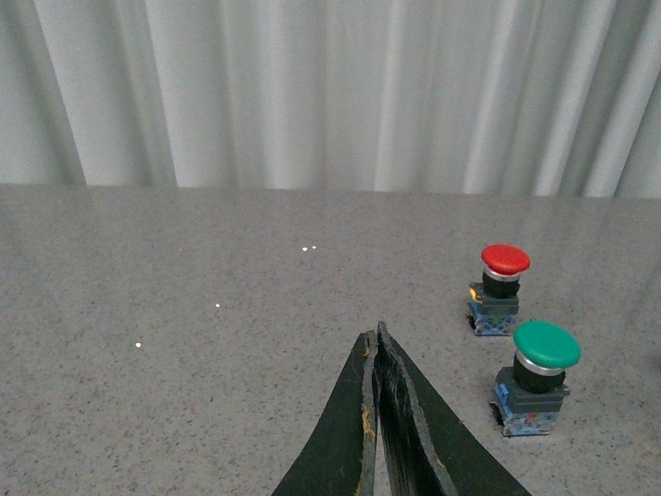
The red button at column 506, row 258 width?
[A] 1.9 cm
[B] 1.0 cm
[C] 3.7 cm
[C] 3.7 cm
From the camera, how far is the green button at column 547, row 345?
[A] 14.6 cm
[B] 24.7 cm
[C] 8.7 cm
[B] 24.7 cm
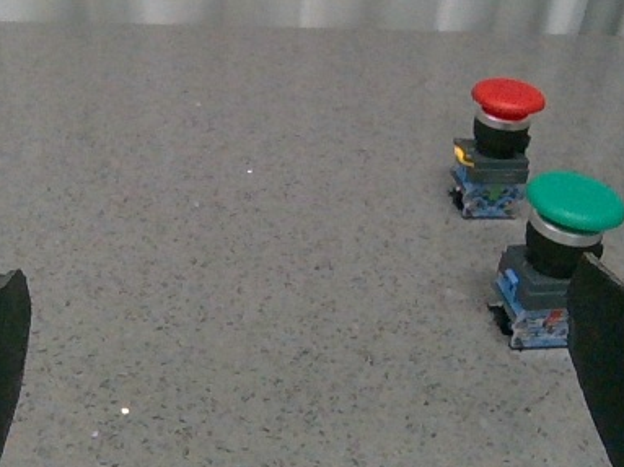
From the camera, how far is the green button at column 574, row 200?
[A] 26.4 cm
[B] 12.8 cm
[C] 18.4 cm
[A] 26.4 cm
